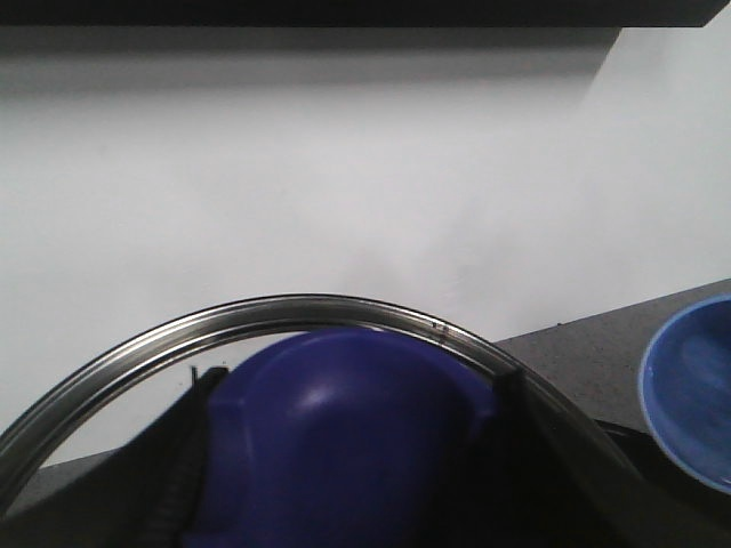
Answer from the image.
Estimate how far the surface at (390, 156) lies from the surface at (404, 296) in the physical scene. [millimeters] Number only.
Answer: 128
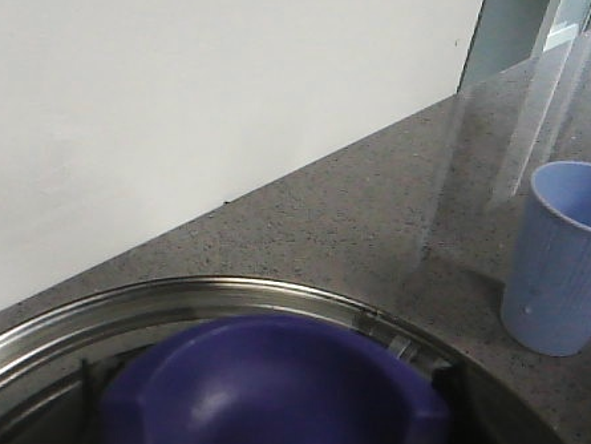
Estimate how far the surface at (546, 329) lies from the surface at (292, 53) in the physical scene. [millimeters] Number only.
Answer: 257
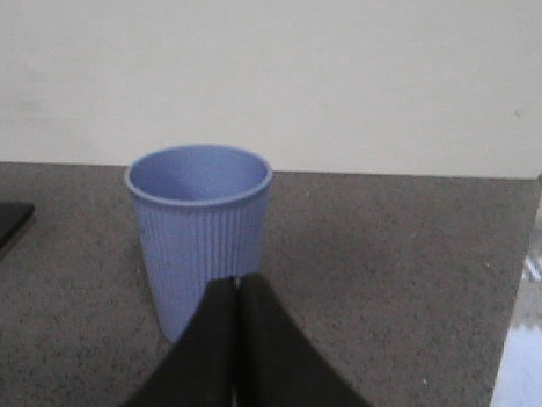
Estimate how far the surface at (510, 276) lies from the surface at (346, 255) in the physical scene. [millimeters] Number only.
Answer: 114
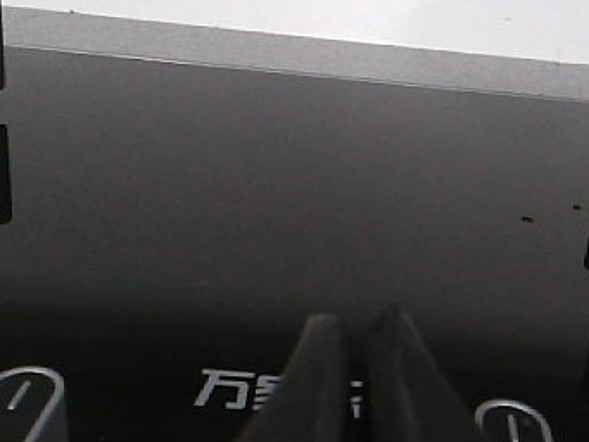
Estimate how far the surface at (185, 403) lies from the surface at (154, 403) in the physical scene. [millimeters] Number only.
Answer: 8
